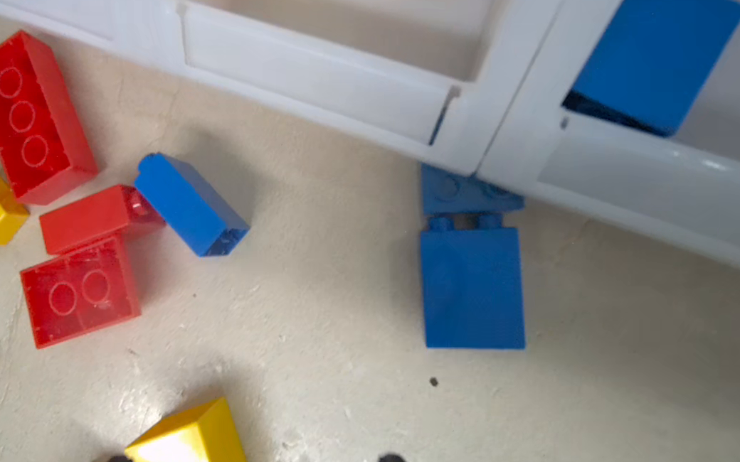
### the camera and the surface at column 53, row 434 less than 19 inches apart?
Yes.

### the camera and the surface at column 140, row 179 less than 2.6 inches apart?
No.

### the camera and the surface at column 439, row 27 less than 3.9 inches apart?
No.

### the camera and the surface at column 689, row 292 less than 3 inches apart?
No.

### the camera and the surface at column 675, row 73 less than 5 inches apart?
No.

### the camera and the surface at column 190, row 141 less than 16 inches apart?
Yes.

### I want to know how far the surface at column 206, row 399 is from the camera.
The depth is 7.7 inches.

